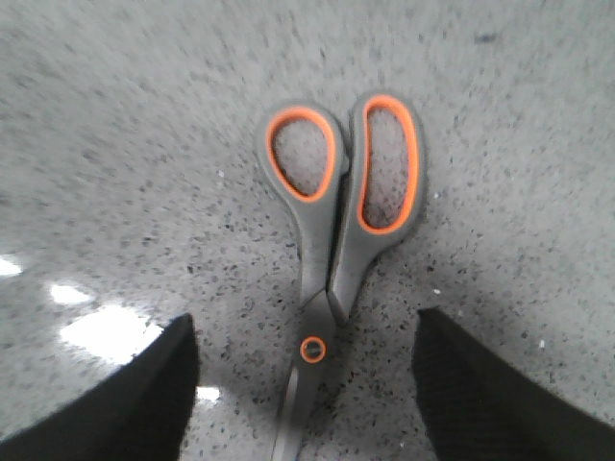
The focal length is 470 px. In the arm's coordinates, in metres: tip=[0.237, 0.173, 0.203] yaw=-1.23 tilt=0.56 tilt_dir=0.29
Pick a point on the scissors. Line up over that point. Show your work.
Scissors: at (338, 252)
Where the gripper would land: (306, 335)
Offset right in the picture: about 0.015 m
Offset up in the picture: about 0.035 m
Picture right, in the arm's axes = (cos(yaw), sin(yaw)) = (cos(-1.23), sin(-1.23)) = (0.334, -0.942)
Picture up, in the arm's axes = (-sin(yaw), cos(yaw)) = (0.942, 0.334)
Move = offset right * picture right + offset up * picture up = 0.015 * (0.334, -0.942) + 0.035 * (0.942, 0.334) = (0.038, -0.002) m
Target = tip + move = (0.237, 0.173) + (0.038, -0.002) = (0.275, 0.171) m
Length of the move = sqrt(0.038^2 + (-0.002)^2) = 0.038 m
Lined up before moving (within 0.02 m)? 0.038 >= 0.02, so no
